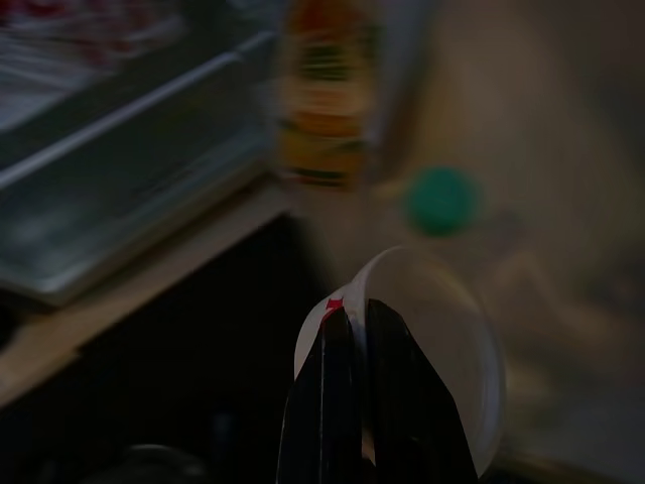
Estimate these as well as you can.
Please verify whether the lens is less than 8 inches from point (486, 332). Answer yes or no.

Yes.

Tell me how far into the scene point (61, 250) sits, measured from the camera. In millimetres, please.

Approx. 607 millimetres.

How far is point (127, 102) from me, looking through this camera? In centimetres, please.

Approx. 47.1 centimetres.

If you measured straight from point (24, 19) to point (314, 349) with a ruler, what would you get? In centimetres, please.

Approx. 46.7 centimetres.

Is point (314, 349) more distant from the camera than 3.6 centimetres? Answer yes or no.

Yes.

